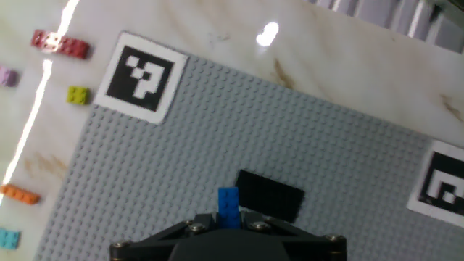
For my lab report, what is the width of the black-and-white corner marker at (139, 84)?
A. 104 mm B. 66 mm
B
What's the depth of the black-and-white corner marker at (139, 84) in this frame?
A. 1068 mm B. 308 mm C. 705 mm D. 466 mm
B
